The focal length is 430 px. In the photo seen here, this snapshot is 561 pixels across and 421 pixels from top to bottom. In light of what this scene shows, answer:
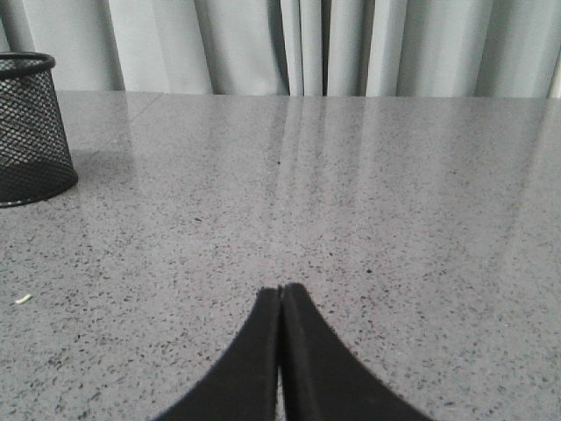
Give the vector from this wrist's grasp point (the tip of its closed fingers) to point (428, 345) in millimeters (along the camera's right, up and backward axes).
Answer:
(68, -36, -87)

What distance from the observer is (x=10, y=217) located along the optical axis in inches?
12.00

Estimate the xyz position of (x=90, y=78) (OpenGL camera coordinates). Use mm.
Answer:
(-287, 182, -643)

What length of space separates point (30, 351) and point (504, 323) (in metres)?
0.228

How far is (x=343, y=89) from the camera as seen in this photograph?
0.657m

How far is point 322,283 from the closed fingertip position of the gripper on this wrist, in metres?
0.129

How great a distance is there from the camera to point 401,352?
0.658 ft

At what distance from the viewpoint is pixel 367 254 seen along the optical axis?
269 mm

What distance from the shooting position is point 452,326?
0.215m

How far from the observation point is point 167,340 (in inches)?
8.10

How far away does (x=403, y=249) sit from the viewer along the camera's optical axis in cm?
27.5

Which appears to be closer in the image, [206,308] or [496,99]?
[206,308]

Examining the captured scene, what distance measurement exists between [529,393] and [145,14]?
1.975ft

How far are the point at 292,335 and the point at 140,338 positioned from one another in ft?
0.470

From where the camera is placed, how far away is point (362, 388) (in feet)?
0.222

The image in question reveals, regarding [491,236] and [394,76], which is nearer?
[491,236]

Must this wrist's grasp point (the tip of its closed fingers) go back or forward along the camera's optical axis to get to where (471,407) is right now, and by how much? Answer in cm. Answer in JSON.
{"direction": "forward", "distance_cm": 5.8}

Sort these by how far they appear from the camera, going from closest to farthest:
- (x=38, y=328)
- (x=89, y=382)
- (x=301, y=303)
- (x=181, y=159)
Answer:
(x=301, y=303) < (x=89, y=382) < (x=38, y=328) < (x=181, y=159)

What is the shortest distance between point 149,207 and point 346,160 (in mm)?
188

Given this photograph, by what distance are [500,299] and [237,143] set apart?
29.3 cm

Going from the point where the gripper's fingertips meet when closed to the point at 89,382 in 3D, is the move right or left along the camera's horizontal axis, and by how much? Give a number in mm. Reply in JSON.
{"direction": "left", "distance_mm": 83}

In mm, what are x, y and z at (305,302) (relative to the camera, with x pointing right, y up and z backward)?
(5, -24, -101)

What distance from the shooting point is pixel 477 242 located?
0.927ft

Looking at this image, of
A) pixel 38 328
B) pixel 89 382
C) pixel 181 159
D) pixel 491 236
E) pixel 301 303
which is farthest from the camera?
pixel 181 159

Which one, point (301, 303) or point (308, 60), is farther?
point (308, 60)

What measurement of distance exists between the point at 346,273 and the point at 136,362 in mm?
122

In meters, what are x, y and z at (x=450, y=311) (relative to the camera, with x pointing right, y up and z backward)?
(0.086, -0.057, -0.224)
